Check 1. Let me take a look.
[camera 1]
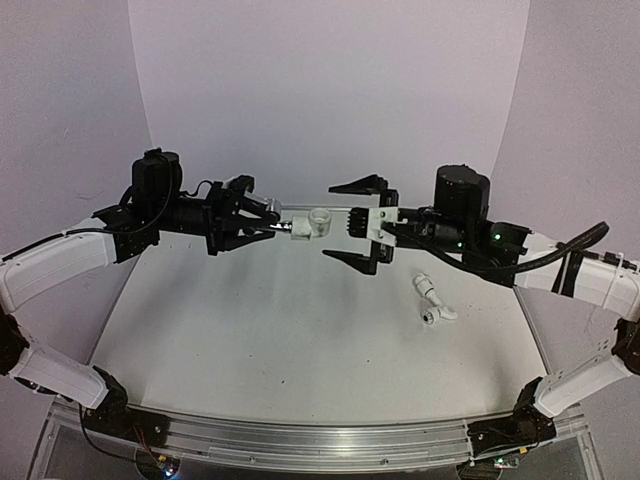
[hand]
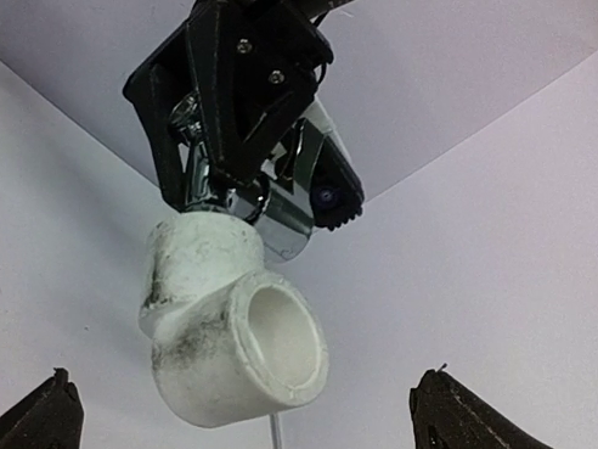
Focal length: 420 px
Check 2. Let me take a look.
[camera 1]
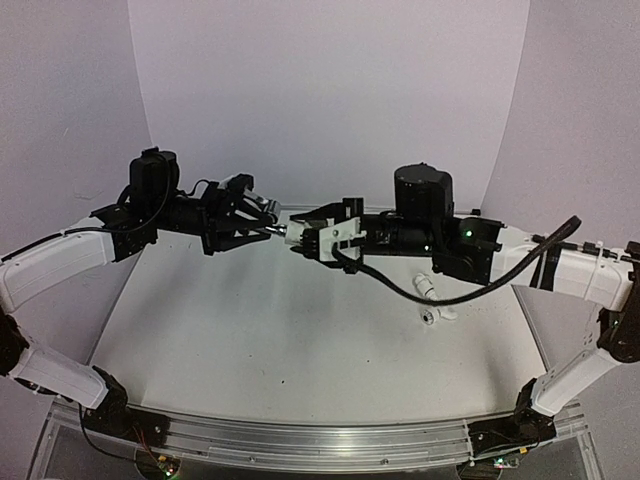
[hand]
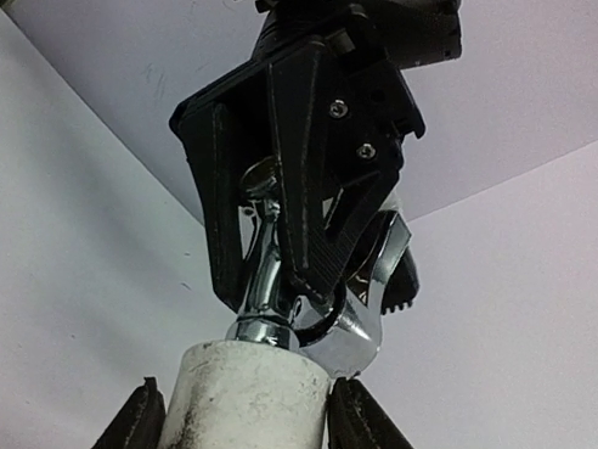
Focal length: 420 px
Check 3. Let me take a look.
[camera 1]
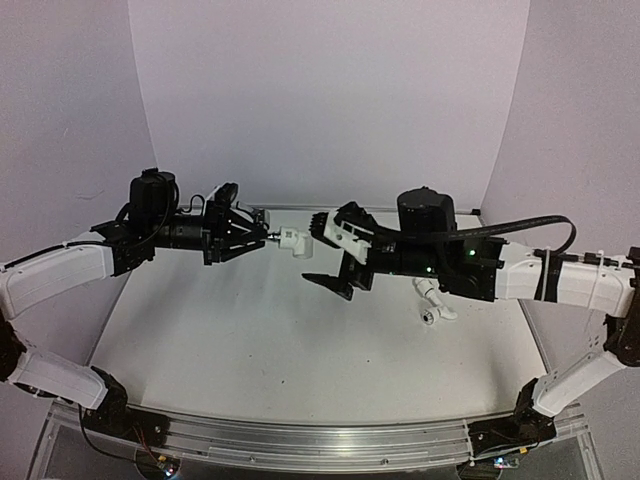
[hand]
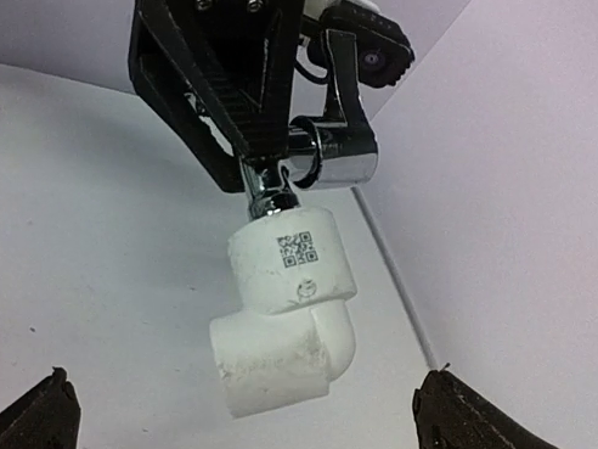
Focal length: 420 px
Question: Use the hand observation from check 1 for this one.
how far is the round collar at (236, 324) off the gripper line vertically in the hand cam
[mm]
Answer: 28 millimetres up

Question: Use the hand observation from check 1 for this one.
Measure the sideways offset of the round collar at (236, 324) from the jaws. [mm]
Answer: 4 millimetres left

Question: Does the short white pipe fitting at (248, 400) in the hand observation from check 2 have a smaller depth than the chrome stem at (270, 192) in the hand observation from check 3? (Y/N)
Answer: Y

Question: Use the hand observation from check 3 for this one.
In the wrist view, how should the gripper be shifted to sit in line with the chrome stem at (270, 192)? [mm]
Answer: 6 millimetres right; 26 millimetres up

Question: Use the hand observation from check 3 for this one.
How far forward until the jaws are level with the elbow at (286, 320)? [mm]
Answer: 27 millimetres

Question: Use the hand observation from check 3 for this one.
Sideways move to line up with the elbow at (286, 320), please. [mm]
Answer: 9 millimetres right

